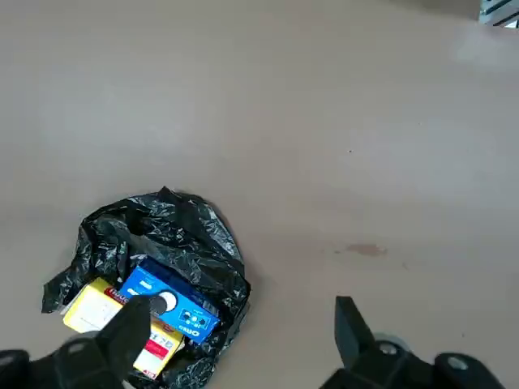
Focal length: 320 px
Q: distance gripper fingertips→the black bag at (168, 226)? Round it.
A: 38 centimetres
